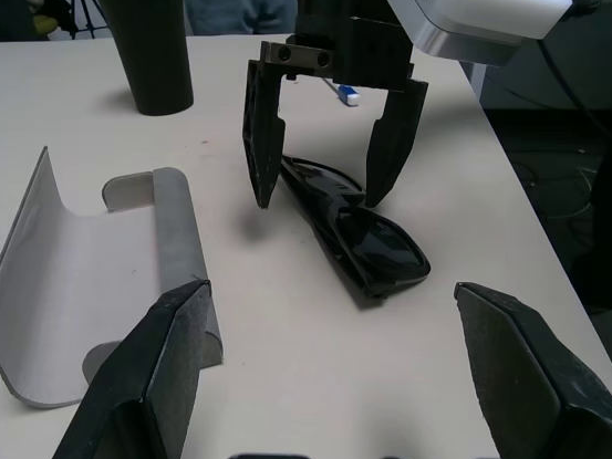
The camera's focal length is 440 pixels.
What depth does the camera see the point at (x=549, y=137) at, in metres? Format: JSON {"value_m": 1.949}
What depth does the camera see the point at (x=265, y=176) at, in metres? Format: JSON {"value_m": 0.228}
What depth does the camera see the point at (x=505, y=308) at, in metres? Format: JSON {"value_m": 0.099}
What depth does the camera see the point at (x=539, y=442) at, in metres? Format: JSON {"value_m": 0.077}
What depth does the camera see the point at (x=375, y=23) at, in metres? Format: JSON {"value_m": 0.207}
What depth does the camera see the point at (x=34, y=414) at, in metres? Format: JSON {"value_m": 0.171}
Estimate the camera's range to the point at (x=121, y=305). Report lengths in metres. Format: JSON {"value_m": 0.219}
